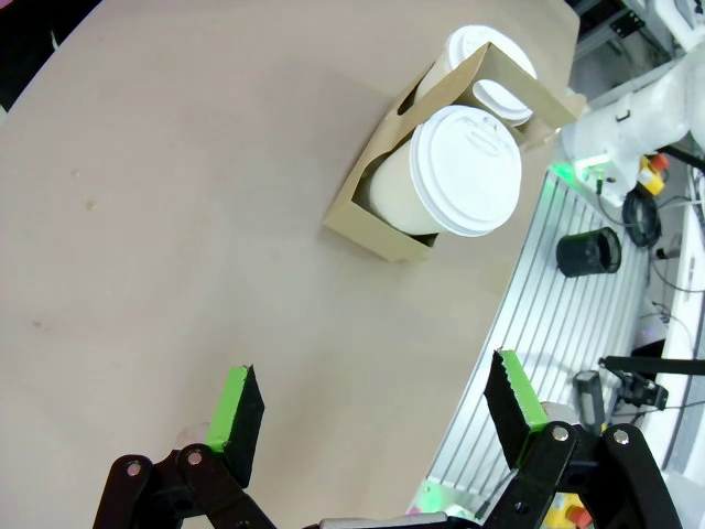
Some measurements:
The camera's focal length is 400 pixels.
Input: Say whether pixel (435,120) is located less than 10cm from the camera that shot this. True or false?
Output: False
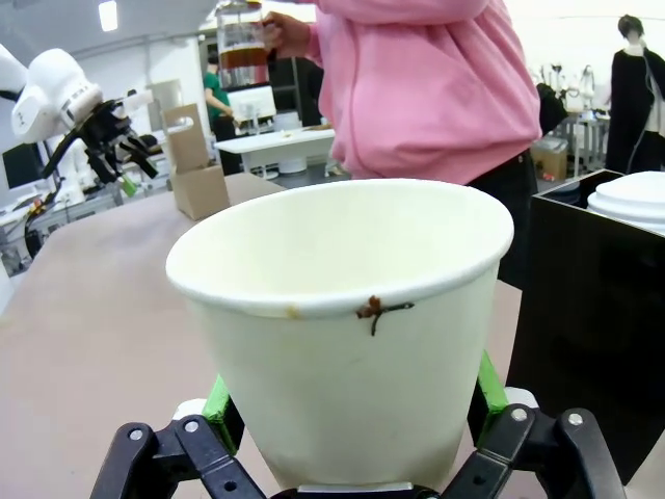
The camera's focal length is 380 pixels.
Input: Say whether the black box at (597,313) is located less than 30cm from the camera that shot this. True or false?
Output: True
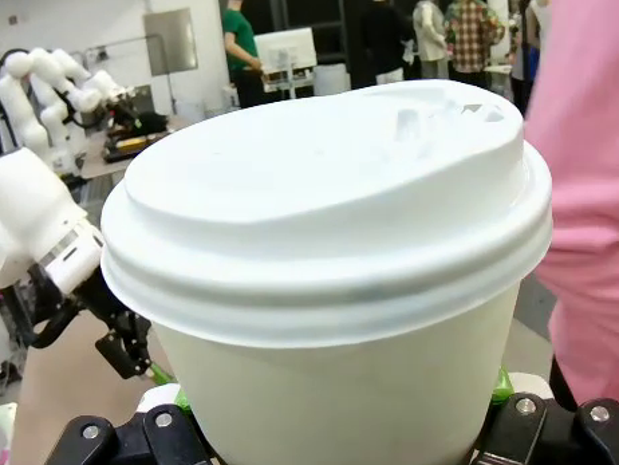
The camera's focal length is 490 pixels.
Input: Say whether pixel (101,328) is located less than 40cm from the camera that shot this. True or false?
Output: False
